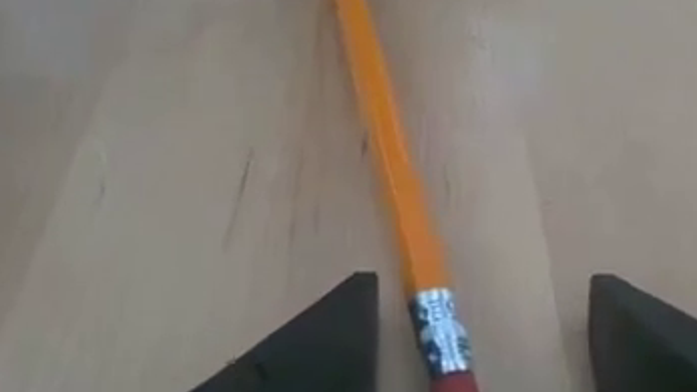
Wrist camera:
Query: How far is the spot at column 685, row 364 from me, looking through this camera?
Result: 7.0cm.
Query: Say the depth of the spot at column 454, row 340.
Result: 10.1cm.
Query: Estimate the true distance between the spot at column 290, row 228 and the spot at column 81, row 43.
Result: 8.3cm.
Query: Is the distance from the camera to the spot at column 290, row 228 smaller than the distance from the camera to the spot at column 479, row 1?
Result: Yes.
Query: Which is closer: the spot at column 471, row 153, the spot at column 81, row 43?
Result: The spot at column 471, row 153.
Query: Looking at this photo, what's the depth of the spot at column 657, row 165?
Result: 13.0cm.
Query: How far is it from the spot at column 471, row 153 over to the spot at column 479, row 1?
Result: 5.5cm.
